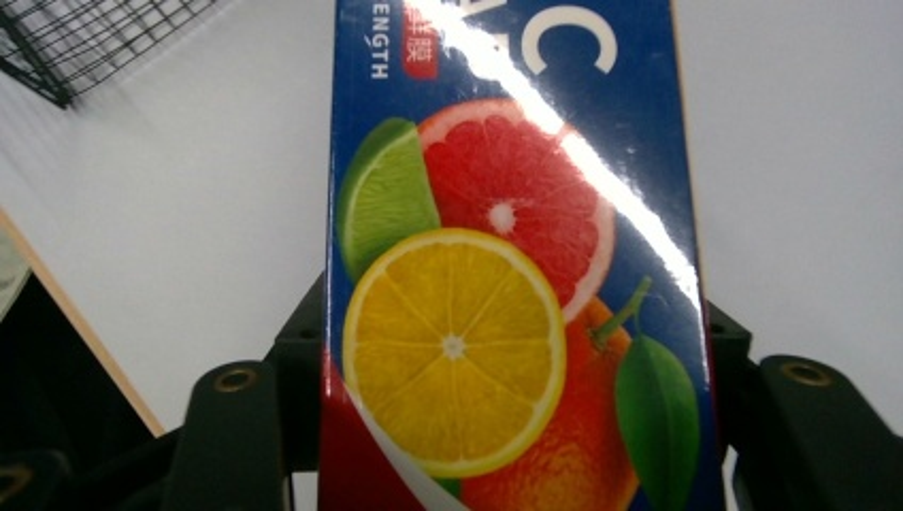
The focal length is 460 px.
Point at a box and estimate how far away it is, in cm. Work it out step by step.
Pixel: (518, 382)
Opposite edges: (329, 254), (695, 254)
Size in the image = 695 - 329 = 366 px
True size ≈ 5.7 cm
Distance from the camera = focal length × true size / size in the image = 460 × 5.7 / 366 = 7.2 cm
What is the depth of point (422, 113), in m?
0.077
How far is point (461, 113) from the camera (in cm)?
7.7
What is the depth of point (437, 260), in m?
0.073
